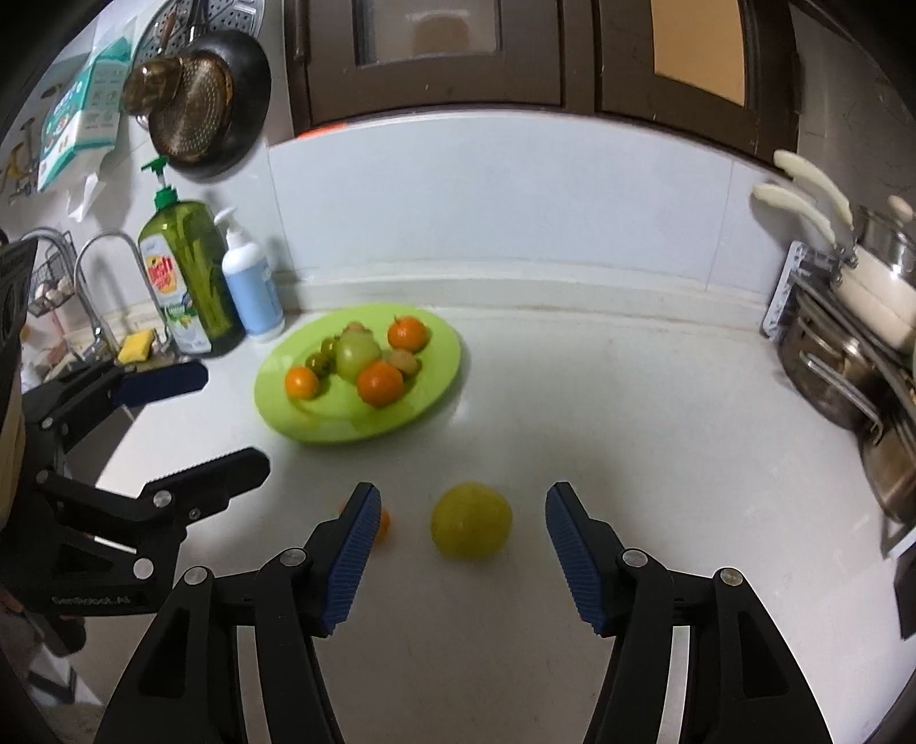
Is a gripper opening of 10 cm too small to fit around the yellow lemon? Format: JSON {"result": false}
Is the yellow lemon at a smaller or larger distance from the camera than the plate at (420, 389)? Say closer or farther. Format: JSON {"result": "closer"}
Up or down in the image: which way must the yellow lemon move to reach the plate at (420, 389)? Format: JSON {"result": "up"}
